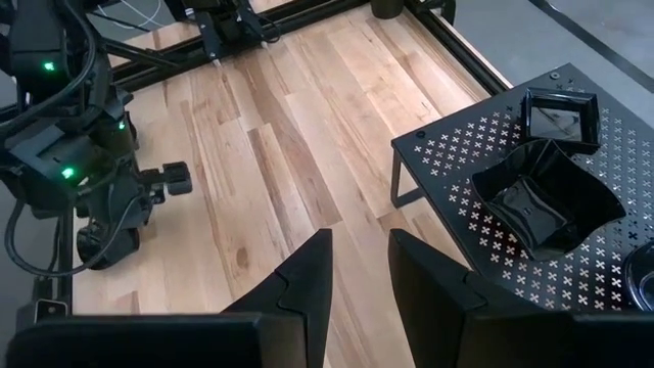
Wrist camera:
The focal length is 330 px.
Input: distance camera pixel (354,283)
A rough figure will do.
Output: about 436 millimeters
Input: Camera-to-pixel (121,85) range? A rough figure will do.
Output: about 672 millimeters
Input: Could you figure out which of pixel (555,204) and pixel (205,200) is farther away?
Output: pixel (205,200)
Input: Is pixel (140,40) set back farther from the camera than pixel (608,270)? True or false?
Output: true
Input: How far off is pixel (197,87) from whoever took this picture? A rough figure will do.
Output: about 662 millimeters
Input: What's the spatial distance between pixel (354,283) and pixel (555,204)? A rough figure will do.
Output: about 250 millimeters
